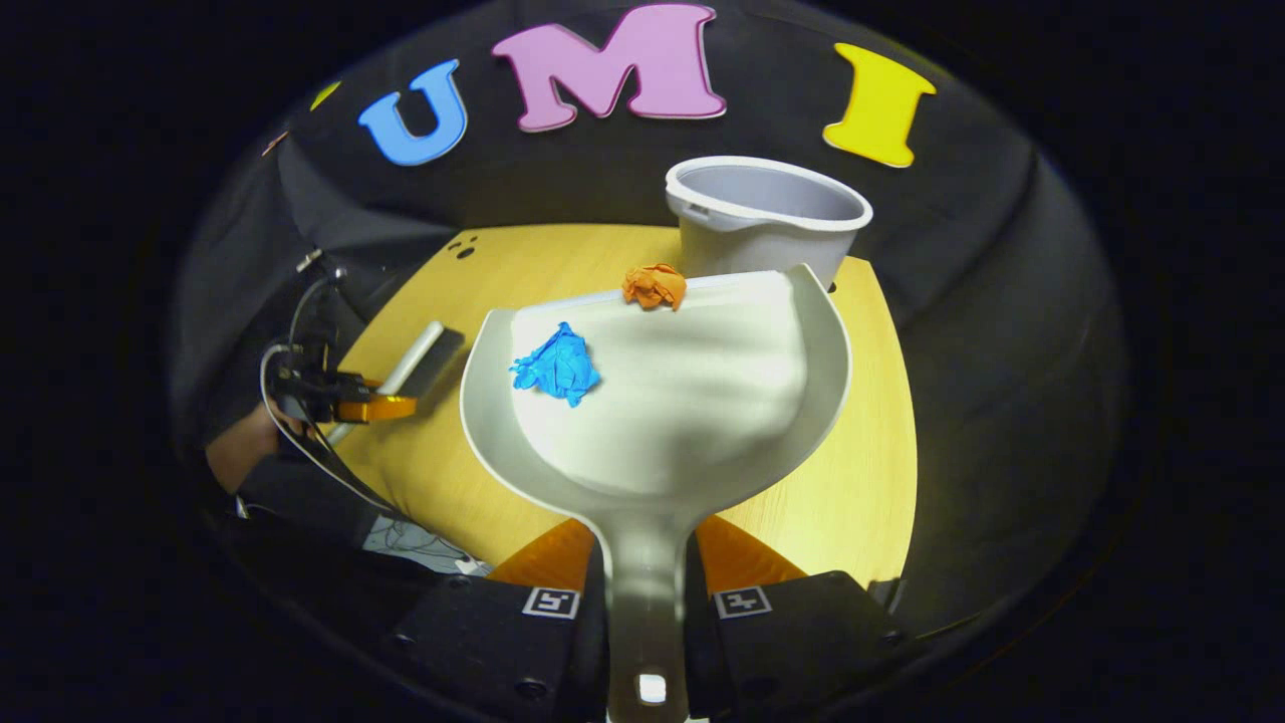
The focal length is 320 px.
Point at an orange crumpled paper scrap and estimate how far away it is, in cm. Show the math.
Location: (654, 285)
Endpoints: (623, 285), (686, 287)
Size in pixels = sqrt((686 - 623)^2 + (287 - 285)^2) = 63 px
Physical size ≈ 3.5 cm
Distance = focal length * physical size / size in pixels = 320 * 3.5 / 63 = 17.8 cm
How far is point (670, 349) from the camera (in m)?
0.162
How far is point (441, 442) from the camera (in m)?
0.279
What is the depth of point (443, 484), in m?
0.252
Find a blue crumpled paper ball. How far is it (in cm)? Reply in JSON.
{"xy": [555, 367], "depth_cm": 16.7}
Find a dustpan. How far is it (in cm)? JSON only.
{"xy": [693, 402], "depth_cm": 15.0}
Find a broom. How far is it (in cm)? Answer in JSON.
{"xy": [418, 365], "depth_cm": 25.5}
